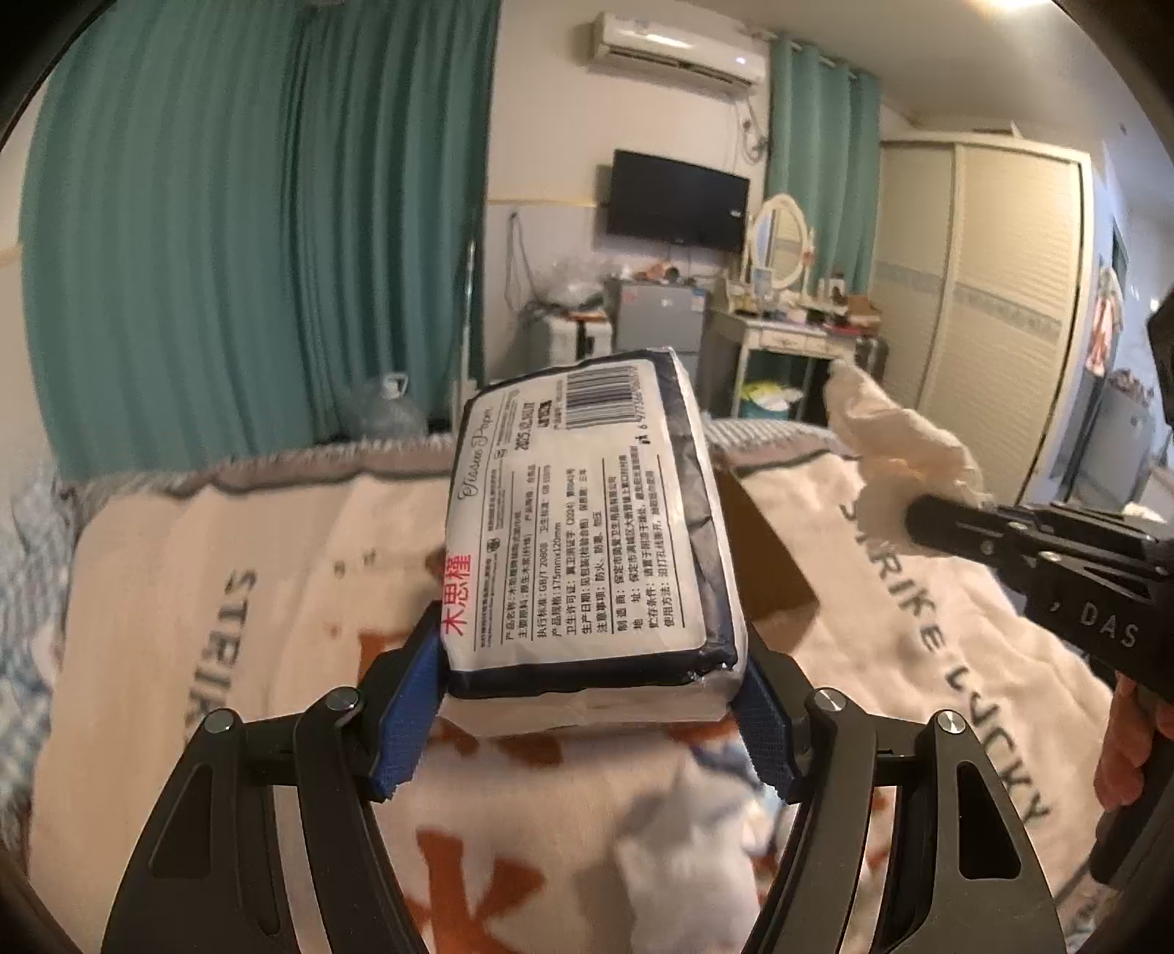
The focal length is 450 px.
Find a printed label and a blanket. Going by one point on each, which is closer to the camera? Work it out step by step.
Printed label: pixel (569, 561), depth ~ 10.0 cm
Blanket: pixel (254, 604), depth ~ 35.1 cm
Compare the depths: 10.0 < 35.1
Closer to the camera: printed label
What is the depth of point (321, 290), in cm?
169.5
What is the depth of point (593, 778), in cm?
26.5
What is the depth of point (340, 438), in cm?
204.9
